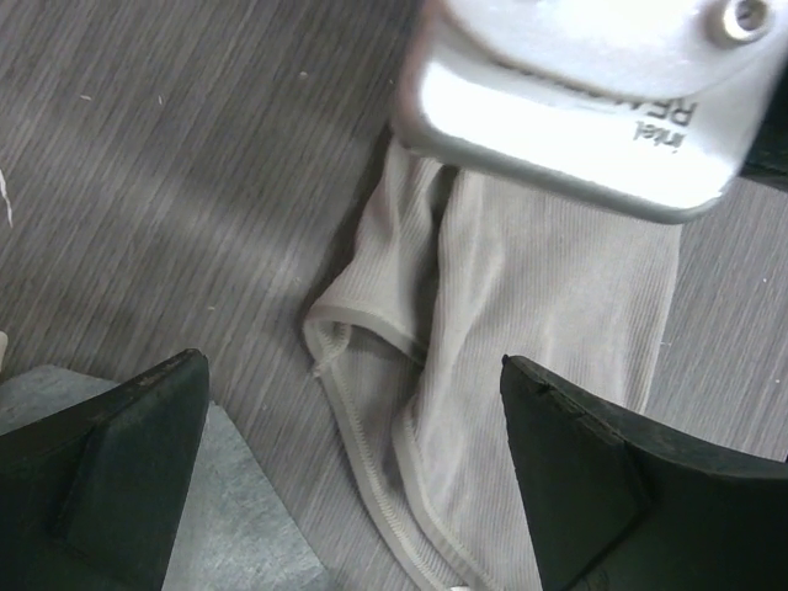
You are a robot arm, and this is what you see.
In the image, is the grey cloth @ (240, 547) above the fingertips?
No.

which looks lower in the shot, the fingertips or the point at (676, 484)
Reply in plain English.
In the shot, the point at (676, 484) appears lower than the fingertips.

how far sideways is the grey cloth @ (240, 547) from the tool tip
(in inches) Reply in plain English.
Compared with the fingertips, the grey cloth @ (240, 547) sits off to the side by 1.7 in left.

